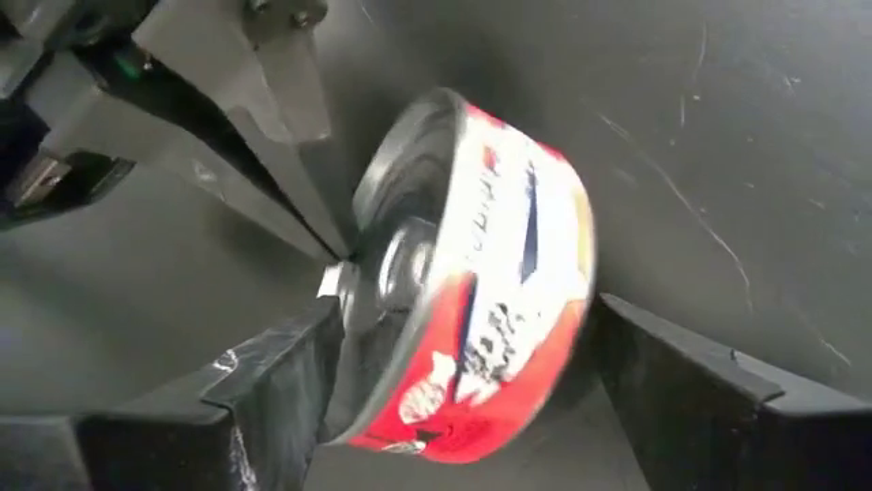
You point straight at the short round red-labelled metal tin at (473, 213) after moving 0.00 m to the left and 0.03 m up.
